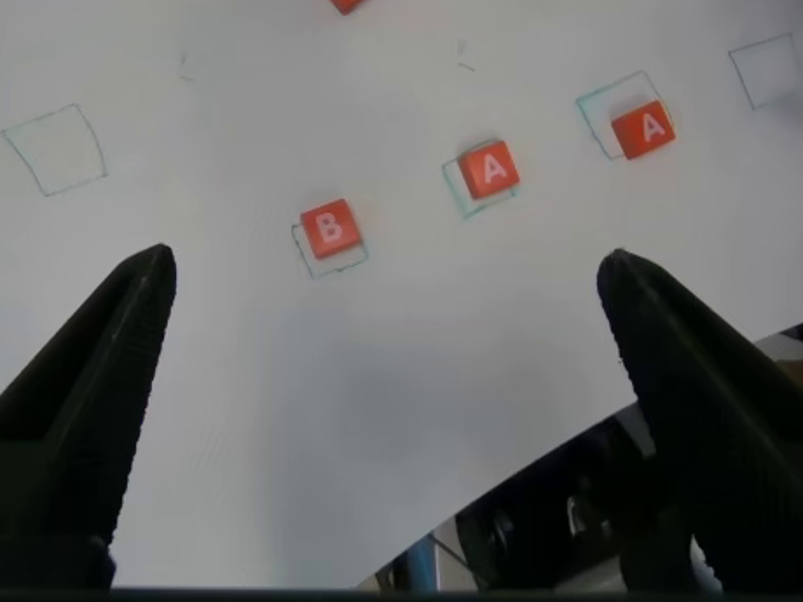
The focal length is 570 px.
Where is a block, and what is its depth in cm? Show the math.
Location: (641, 128)
Endpoints: (635, 111), (652, 149)
Size in pixels = √((652 - 635)² + (149 - 111)²) = 42 px
Real size ≈ 2.8 cm
Distance = focal length · real size / size in pixels = 570 · 2.8 / 42 = 38.0 cm
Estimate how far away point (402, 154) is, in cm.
37.6
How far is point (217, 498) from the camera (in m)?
0.36
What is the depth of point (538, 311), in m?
0.38
